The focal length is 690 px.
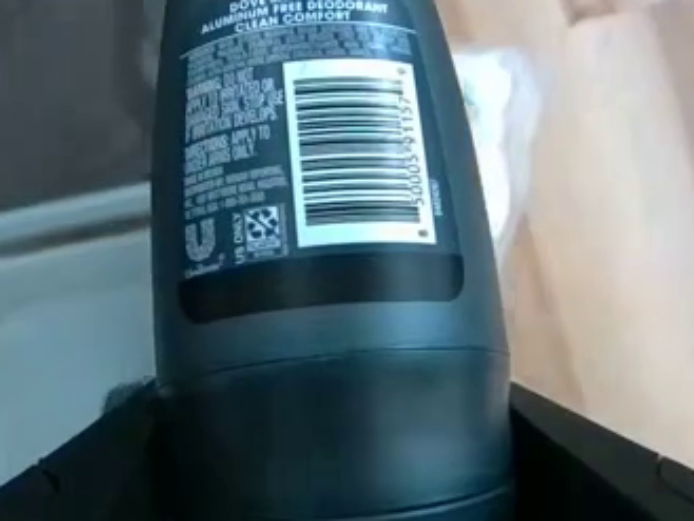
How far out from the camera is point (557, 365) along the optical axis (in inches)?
9.00

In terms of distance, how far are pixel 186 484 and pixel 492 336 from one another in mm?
41

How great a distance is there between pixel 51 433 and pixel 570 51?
219 millimetres

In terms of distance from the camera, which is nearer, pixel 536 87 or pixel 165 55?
pixel 165 55

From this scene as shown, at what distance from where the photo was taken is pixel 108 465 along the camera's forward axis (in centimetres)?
7.1

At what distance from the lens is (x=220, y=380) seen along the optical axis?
0.247ft

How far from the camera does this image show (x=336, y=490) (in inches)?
2.82

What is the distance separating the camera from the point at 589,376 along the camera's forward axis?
0.748ft

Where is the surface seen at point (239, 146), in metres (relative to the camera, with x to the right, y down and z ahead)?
(-0.013, -0.013, 0.080)

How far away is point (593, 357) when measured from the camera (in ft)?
0.751

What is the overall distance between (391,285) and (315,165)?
16 millimetres

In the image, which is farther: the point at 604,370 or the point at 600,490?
the point at 604,370

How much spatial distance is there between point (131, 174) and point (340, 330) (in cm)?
18.2

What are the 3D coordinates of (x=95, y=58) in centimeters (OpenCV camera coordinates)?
(-9.0, -7.2, 24.2)

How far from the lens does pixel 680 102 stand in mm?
239

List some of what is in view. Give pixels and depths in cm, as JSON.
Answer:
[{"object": "dark grey pod", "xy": [321, 237], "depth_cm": 7.6}]

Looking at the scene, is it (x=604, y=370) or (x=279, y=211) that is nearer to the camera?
(x=279, y=211)

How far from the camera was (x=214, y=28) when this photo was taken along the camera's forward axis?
8.5cm
